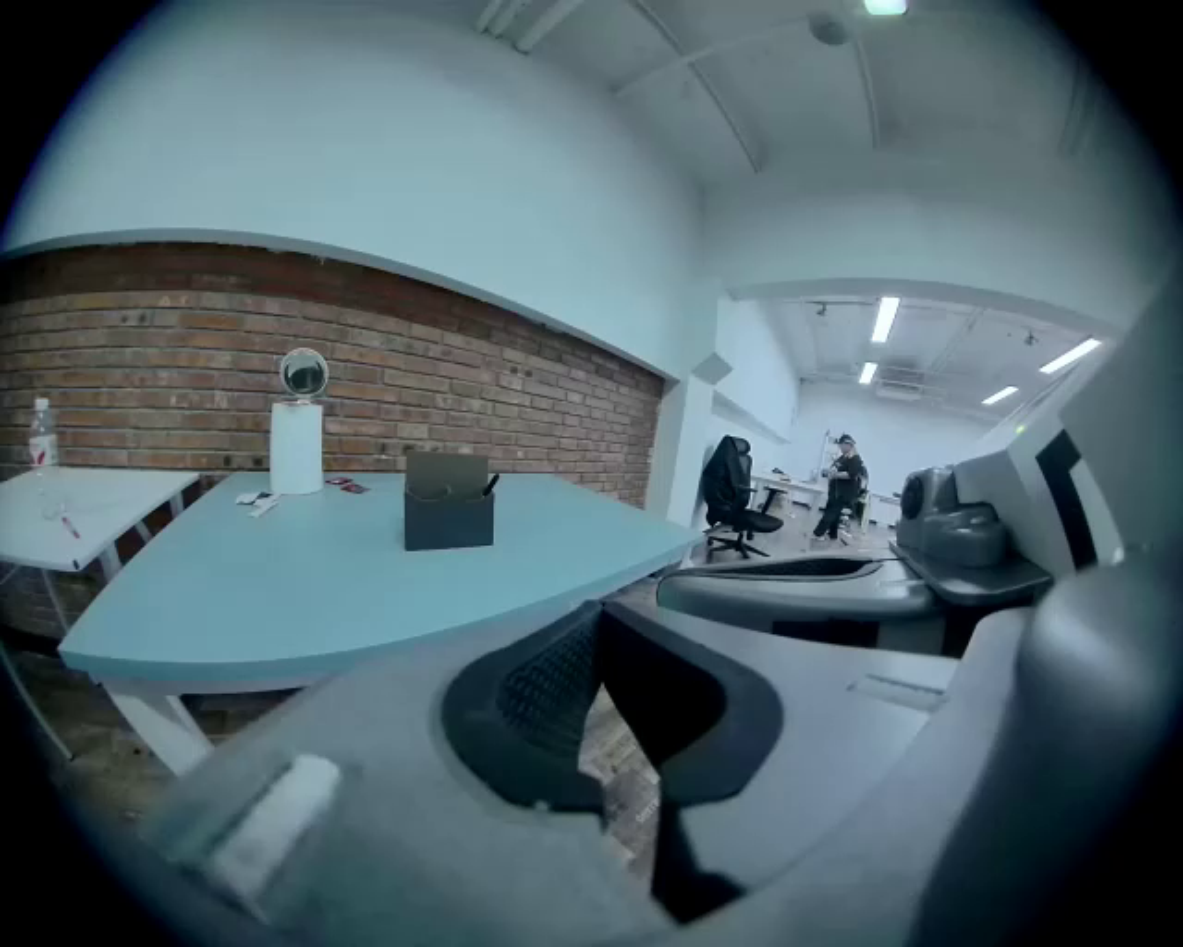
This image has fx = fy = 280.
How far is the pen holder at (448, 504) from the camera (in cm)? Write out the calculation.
Actual size ≈ 14.9 cm
Edges: (403, 499), (492, 505)
Size in the image = √((492 - 403)² + (505 - 499)²) = 89 px
Distance from the camera = focal length · actual size / size in the image = 280 · 14.9 / 89 = 46.9 cm
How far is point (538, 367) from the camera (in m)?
1.15
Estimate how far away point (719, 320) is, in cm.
158.0
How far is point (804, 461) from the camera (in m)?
4.67
